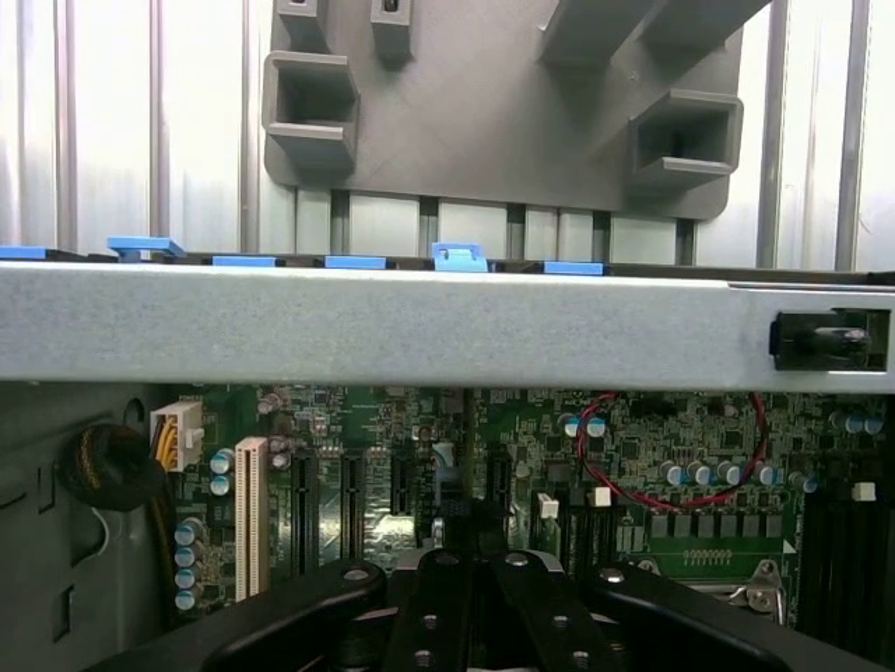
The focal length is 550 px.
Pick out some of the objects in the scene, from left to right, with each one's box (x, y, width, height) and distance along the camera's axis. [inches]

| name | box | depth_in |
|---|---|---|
| black cable bundle | [59, 424, 107, 88] | 6.7 |
| green circuit board | [172, 385, 712, 239] | 9.2 |
| gray plastic tray | [263, 0, 506, 220] | 9.7 |
| red cable | [576, 392, 192, 119] | 9.4 |

